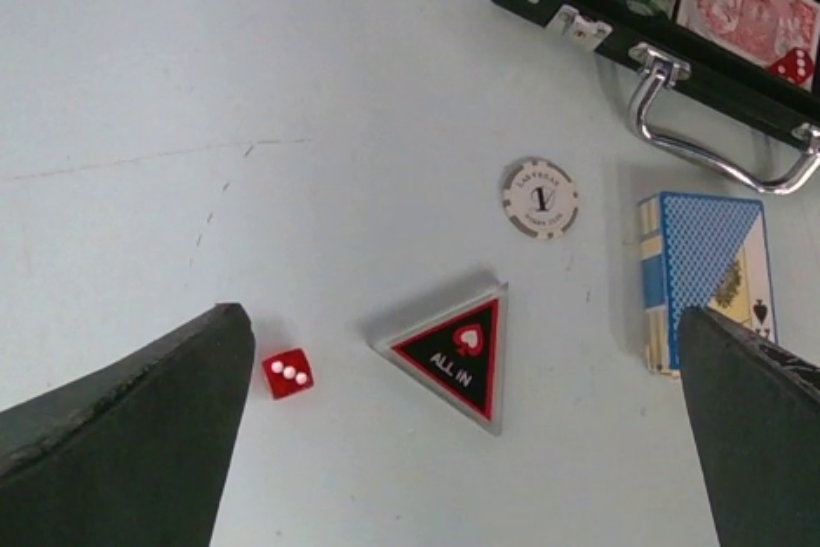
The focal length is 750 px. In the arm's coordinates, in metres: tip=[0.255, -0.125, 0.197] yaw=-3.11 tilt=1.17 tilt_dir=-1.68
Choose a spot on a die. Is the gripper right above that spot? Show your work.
Die: at (288, 368)
Going straight down, the gripper lands at: (326, 384)
Error right in the picture ≈ -0.019 m
Error up in the picture ≈ 0.006 m
Picture right, in the arm's axes = (cos(yaw), sin(yaw)) = (cos(-3.11), sin(-3.11)) = (-1.000, -0.032)
Picture up, in the arm's axes = (-sin(yaw), cos(yaw)) = (0.032, -1.000)
Move = error right × picture right + error up × picture up = -0.019 × (-1.000, -0.032) + 0.006 × (0.032, -1.000) = (0.019, -0.005) m
New position = tip + move = (0.255, -0.125) + (0.019, -0.005) = (0.274, -0.130) m
Distance to move = √(0.019² + (-0.005)²) = 0.01965 m
Lined up (within 0.02 m)? 0.01965 < 0.02, so yes
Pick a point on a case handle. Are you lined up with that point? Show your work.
Case handle: at (667, 68)
Going straight down, the gripper lands at: (326, 384)
Error right in the picture ≈ 0.160 m
Error up in the picture ≈ 0.159 m
Picture right, in the arm's axes = (cos(yaw), sin(yaw)) = (cos(-3.11), sin(-3.11)) = (-1.000, -0.032)
Picture up, in the arm's axes = (-sin(yaw), cos(yaw)) = (0.032, -1.000)
Move = error right × picture right + error up × picture up = 0.160 × (-1.000, -0.032) + 0.159 × (0.032, -1.000) = (-0.155, -0.164) m
New position = tip + move = (0.255, -0.125) + (-0.155, -0.164) = (0.100, -0.289) m
Distance to move = √((-0.155)² + (-0.164)²) = 0.226 m
Lined up (within 0.02 m)? 0.226 ≥ 0.02, so no
